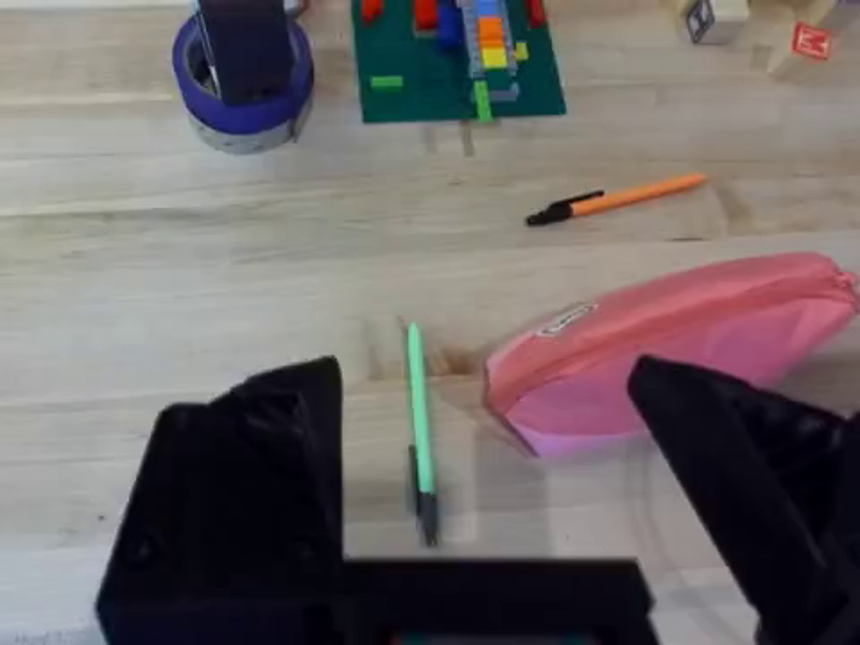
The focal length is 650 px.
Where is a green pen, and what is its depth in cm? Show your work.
Location: (421, 472)
Endpoints: (409, 325), (428, 544)
Size in the image = sqrt((428 - 409)^2 + (544 - 325)^2) = 220 px
Actual size: about 14.4 cm
Distance = focal length * actual size / size in the image = 650 * 14.4 / 220 = 42.5 cm
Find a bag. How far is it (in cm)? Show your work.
Location: (735, 316)
Endpoints: (492, 408), (855, 287)
Size in the image = sqrt((855 - 492)^2 + (408 - 287)^2) = 383 px
Actual size: about 23.4 cm
Distance = focal length * actual size / size in the image = 650 * 23.4 / 383 = 39.7 cm
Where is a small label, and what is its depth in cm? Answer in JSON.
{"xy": [577, 312], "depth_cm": 42.1}
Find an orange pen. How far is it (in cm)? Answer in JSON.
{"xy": [592, 203], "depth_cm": 48.3}
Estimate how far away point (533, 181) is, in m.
0.496
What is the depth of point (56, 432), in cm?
42.5
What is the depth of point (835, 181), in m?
0.509
